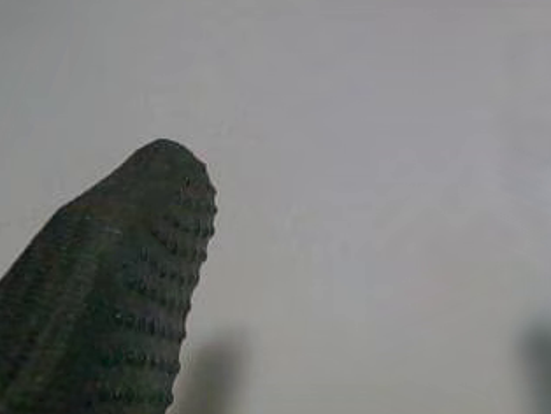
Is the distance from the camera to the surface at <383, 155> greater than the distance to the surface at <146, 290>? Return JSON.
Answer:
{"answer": true}
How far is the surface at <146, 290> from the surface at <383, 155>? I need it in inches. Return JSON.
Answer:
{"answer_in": 6.5}
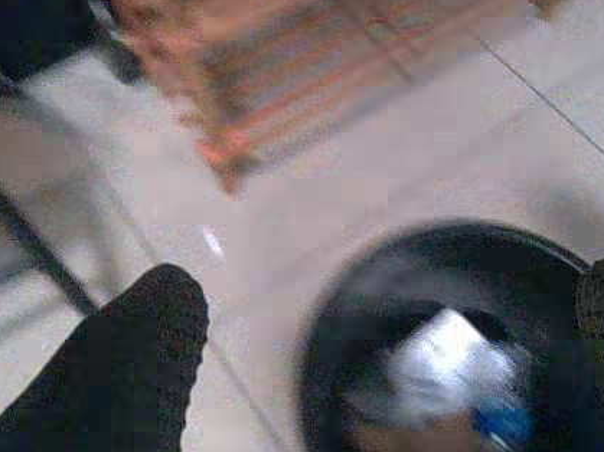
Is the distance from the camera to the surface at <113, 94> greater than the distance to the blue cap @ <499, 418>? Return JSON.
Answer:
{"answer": true}
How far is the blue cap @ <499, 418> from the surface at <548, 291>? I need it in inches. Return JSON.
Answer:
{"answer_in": 6.3}
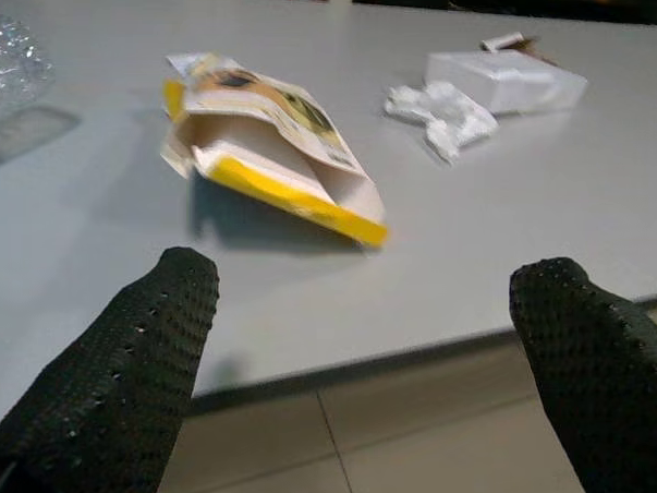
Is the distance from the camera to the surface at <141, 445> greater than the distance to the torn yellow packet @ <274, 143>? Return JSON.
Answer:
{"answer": false}
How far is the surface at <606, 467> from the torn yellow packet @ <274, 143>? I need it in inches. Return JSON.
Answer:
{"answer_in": 7.7}
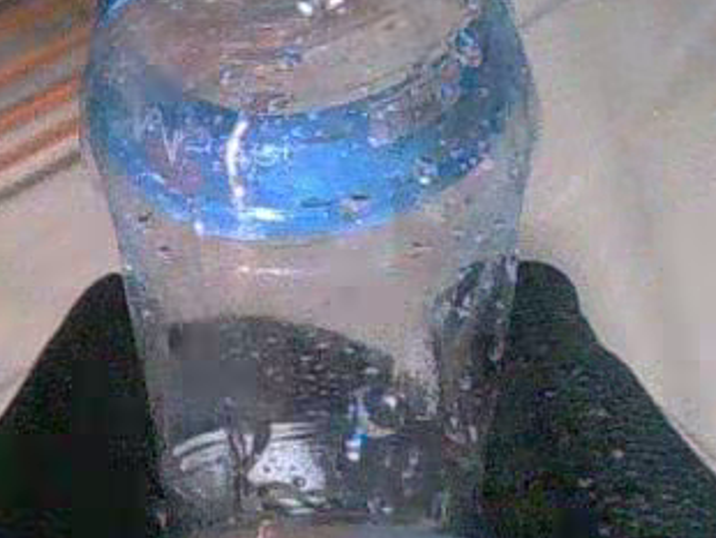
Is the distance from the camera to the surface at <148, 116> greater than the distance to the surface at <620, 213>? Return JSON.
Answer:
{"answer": false}
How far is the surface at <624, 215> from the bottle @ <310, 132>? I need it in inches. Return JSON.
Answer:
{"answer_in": 34.3}
